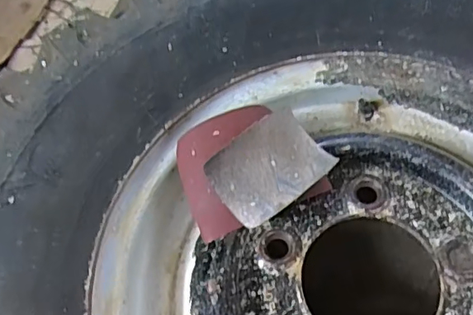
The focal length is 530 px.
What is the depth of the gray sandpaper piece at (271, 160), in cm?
45.8
